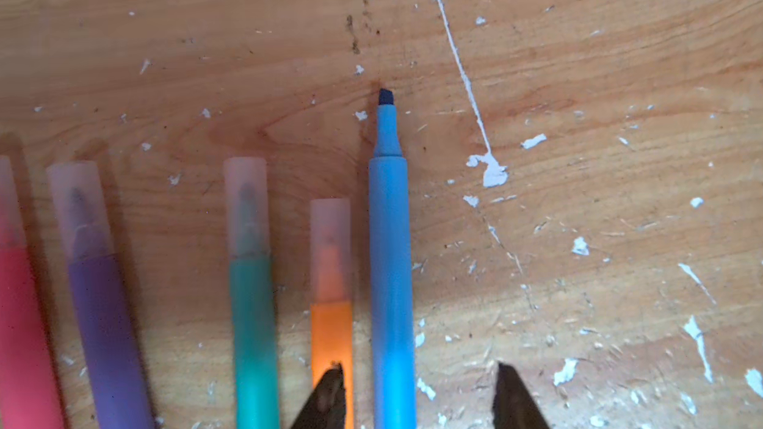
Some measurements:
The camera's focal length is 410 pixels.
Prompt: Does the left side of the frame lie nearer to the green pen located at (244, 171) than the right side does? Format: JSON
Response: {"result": "yes"}

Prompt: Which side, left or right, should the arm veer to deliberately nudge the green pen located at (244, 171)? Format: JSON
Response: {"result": "left"}

